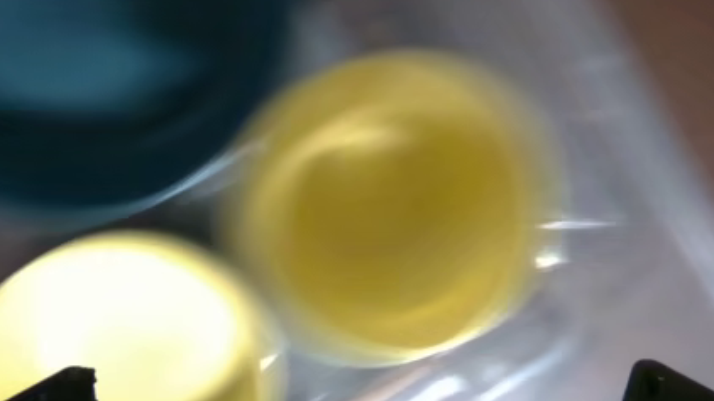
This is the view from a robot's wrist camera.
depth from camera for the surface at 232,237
27.7cm

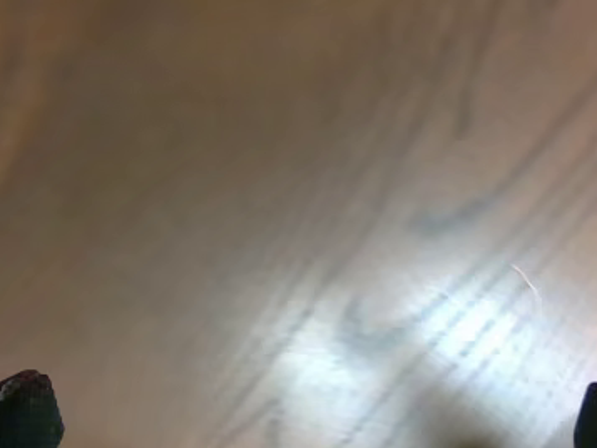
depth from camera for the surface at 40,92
24.3cm

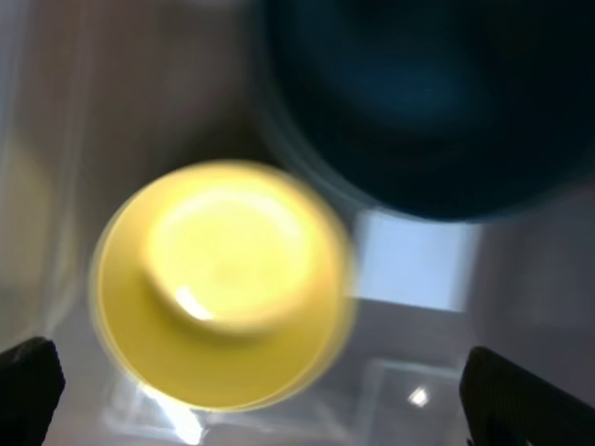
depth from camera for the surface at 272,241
23.9cm

